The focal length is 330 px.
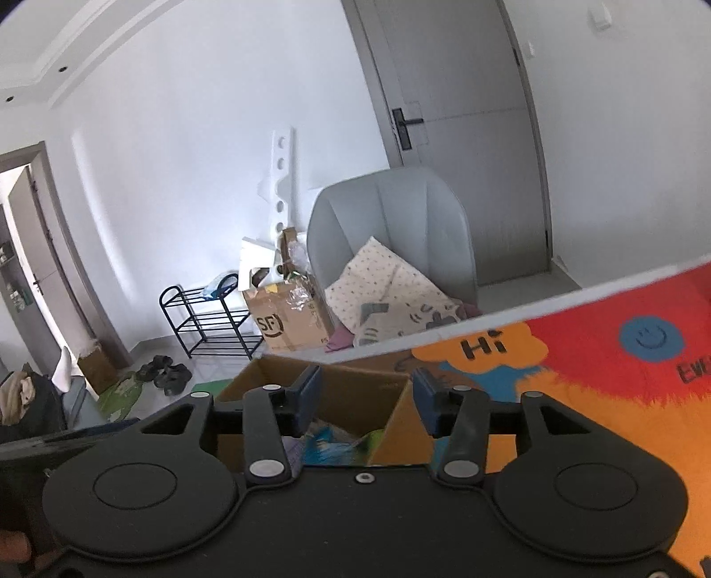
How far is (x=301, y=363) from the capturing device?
27.1 cm

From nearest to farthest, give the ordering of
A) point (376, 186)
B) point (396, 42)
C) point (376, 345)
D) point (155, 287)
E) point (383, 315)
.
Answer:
point (376, 345)
point (383, 315)
point (376, 186)
point (396, 42)
point (155, 287)

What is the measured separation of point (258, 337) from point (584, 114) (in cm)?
213.7

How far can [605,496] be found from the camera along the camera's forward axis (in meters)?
0.039

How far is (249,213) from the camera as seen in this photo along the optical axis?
70.80 inches

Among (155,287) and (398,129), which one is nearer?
(398,129)

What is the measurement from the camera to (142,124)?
5.087 ft

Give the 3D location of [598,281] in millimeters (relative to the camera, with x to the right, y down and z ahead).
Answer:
(1093, -59, 1283)

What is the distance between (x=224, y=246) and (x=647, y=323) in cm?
202.8

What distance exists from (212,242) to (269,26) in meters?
1.348

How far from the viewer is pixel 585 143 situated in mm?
1081

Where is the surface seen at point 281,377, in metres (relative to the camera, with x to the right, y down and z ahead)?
(-0.077, 0.076, 0.290)

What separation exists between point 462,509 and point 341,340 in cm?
86.4

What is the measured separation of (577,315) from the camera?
37.3 centimetres

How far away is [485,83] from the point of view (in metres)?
1.420

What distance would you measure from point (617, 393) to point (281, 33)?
6.528ft

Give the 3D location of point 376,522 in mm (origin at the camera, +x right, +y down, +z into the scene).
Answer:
(2, 37, 44)

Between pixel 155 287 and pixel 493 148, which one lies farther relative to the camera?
pixel 155 287

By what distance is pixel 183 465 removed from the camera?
2.04 inches

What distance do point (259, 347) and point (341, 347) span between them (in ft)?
4.059

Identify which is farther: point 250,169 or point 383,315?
point 250,169

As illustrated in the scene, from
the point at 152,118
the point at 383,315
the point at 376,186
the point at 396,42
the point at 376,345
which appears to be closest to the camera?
the point at 376,345

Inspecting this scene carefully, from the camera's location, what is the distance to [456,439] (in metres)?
0.068
